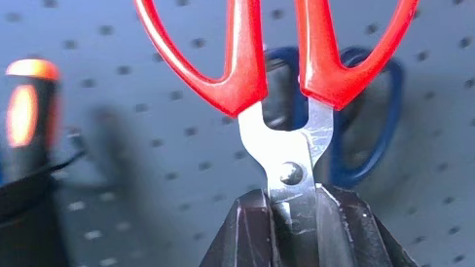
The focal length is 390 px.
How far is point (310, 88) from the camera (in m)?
0.10
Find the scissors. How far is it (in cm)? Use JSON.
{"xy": [287, 155], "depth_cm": 10.0}
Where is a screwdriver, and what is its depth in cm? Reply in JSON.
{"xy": [34, 77], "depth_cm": 18.5}
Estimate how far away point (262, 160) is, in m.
0.10
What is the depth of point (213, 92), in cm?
9.9
